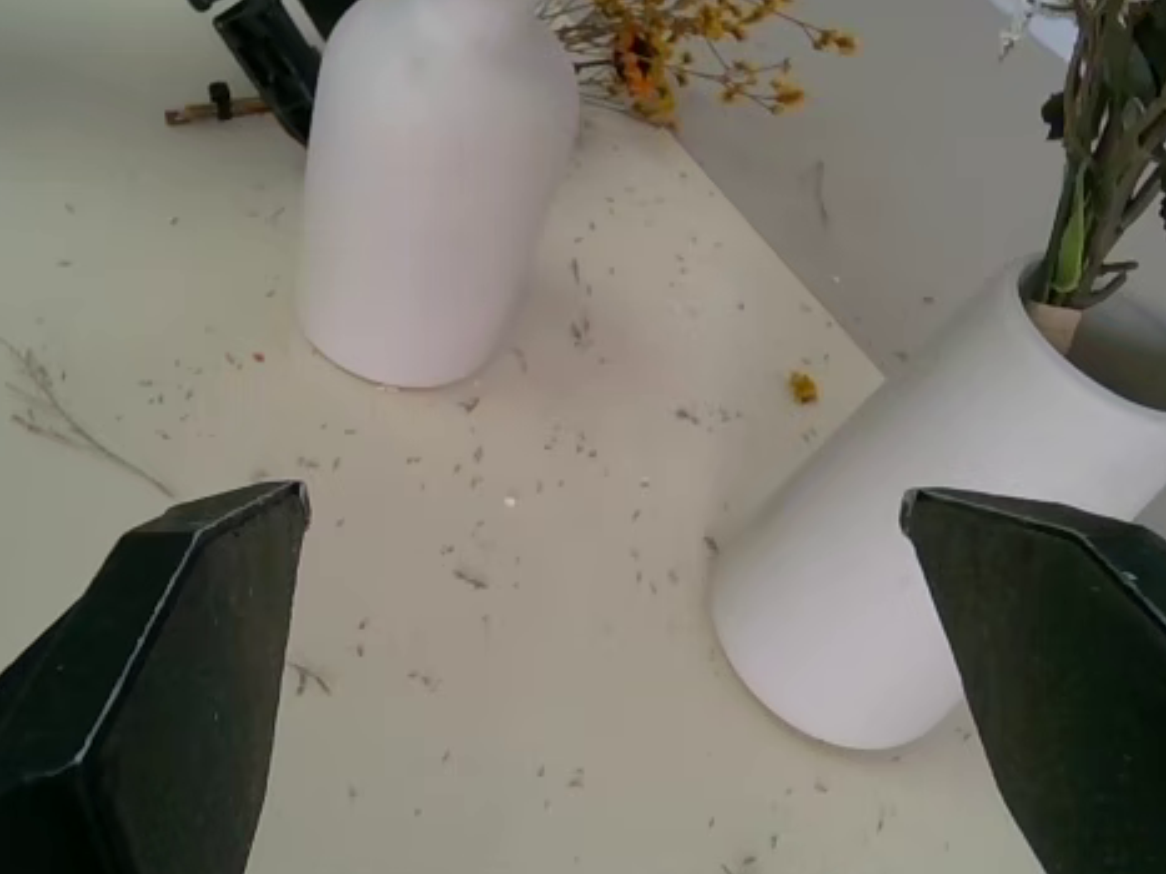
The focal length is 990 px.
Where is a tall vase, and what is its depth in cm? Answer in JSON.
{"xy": [448, 91], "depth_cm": 25.9}
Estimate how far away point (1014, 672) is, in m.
0.085
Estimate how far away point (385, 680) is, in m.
0.267
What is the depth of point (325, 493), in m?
0.301
